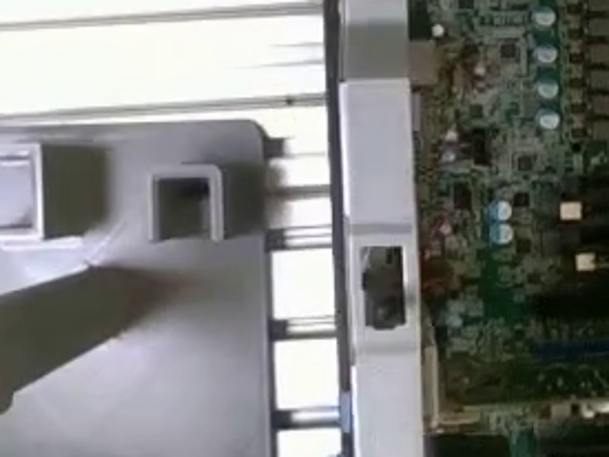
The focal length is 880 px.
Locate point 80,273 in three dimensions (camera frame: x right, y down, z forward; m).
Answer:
(-0.087, 0.017, 0.353)

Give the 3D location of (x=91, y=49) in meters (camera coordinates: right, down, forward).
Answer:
(-0.089, -0.076, 0.378)

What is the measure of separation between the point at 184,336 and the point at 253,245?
4.8 centimetres

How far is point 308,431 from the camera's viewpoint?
377 millimetres

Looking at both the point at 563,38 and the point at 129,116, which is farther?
the point at 129,116

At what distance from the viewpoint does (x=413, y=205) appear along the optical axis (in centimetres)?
20.3

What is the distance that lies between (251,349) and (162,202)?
0.08 metres

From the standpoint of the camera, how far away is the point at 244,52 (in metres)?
0.37

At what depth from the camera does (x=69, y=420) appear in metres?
0.38

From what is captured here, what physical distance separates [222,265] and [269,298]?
0.95 inches

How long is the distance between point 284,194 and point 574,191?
12.1 centimetres

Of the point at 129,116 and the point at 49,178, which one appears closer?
the point at 49,178

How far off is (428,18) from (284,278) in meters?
0.12

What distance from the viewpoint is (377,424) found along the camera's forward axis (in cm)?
20.6

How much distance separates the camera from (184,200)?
1.152ft

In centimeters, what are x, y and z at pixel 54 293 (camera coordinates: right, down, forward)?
(-8.4, 2.2, 30.8)

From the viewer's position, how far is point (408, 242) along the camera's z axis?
0.20 meters

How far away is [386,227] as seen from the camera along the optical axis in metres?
0.20

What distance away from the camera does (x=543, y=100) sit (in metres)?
0.35
